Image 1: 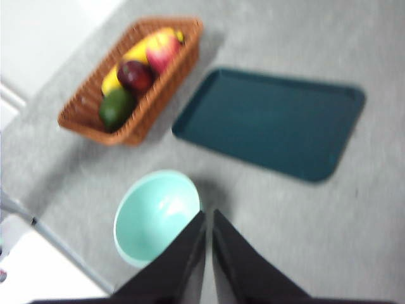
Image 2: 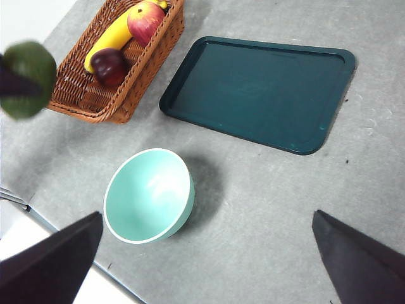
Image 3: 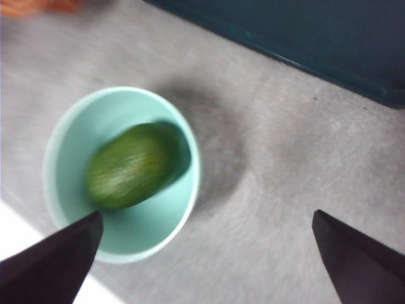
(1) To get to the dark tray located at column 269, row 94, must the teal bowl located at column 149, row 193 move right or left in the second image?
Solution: right
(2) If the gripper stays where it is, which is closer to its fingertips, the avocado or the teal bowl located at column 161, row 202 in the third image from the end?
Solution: the teal bowl
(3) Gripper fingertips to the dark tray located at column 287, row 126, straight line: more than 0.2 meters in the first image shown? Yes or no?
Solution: yes
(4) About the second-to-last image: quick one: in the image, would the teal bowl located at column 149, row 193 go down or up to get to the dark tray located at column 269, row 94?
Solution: up
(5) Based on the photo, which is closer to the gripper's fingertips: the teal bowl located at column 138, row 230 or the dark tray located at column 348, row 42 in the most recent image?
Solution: the teal bowl
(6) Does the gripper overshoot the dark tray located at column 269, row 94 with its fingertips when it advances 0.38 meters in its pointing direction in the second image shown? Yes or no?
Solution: yes
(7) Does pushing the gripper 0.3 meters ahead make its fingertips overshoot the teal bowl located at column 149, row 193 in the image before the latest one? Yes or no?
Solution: yes
